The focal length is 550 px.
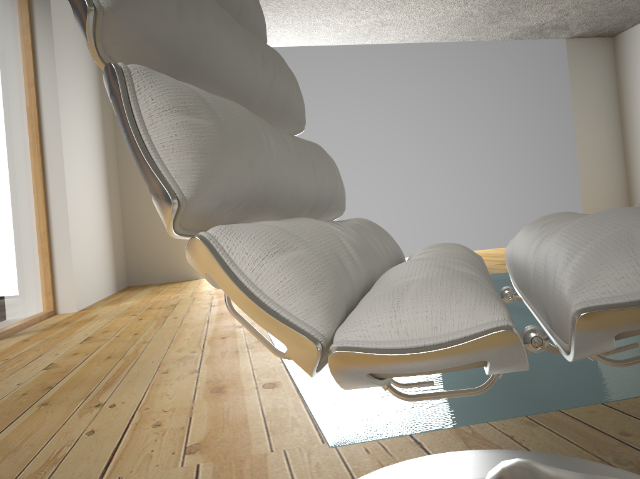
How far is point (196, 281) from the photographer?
5.48 metres

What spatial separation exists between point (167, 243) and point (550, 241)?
562 centimetres

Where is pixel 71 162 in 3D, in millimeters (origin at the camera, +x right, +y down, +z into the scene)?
(-1730, -539, 3836)

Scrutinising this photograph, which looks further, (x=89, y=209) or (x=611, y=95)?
(x=611, y=95)

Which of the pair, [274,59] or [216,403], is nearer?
[274,59]

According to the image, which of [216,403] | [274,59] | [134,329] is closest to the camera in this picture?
[274,59]

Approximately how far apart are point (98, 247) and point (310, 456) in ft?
13.0

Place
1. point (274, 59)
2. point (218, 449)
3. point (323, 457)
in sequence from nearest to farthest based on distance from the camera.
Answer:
point (274, 59), point (323, 457), point (218, 449)

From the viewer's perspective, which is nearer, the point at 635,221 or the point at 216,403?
the point at 635,221

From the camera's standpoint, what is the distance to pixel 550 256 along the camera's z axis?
17.4 inches

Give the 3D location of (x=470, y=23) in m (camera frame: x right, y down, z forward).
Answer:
(1.61, -2.31, 5.84)

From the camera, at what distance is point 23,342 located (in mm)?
2546

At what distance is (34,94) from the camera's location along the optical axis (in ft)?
11.8

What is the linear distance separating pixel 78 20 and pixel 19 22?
368cm

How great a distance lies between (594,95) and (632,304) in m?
7.37

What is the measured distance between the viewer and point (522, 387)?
4.01 ft

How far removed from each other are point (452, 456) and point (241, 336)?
1474 millimetres

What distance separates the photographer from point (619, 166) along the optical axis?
6.78 m

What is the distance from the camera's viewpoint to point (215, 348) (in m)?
1.99

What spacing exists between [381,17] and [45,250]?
12.4 ft

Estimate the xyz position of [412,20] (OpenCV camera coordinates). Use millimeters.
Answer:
(947, -2242, 5612)

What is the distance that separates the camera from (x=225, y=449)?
1020 millimetres

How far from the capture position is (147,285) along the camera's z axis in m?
5.58
